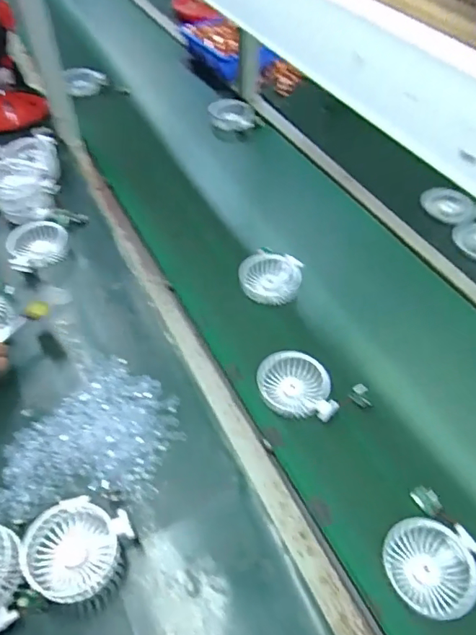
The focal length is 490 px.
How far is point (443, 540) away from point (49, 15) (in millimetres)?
2277

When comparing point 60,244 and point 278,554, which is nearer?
point 278,554

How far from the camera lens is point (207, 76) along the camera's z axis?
149.5 cm

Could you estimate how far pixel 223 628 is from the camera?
504mm

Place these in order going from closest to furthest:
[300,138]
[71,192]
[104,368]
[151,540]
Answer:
1. [151,540]
2. [104,368]
3. [71,192]
4. [300,138]

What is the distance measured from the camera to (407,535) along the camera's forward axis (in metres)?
0.54

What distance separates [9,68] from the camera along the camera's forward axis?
1.17 m

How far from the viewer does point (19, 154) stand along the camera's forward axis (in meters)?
0.98

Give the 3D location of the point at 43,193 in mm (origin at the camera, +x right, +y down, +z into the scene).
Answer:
(-361, -230, 916)

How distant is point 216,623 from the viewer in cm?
50.7

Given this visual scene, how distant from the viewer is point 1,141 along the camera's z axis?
3.733 feet

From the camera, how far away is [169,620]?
0.51 m

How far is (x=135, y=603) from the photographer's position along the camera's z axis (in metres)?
0.52

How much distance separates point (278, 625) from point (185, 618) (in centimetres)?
9.6

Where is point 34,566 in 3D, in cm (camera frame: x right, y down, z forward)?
(-20.6, 25.2, 49.9)

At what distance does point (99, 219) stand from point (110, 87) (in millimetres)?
580

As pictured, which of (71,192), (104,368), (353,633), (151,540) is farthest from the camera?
(71,192)

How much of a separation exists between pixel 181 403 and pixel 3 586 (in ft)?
0.91

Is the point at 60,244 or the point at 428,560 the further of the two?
the point at 60,244

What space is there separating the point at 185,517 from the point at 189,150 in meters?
1.47

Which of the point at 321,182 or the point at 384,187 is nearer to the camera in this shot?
the point at 384,187

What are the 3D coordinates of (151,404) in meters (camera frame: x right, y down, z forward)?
(-0.116, 0.116, 0.658)

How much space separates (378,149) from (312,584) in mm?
838
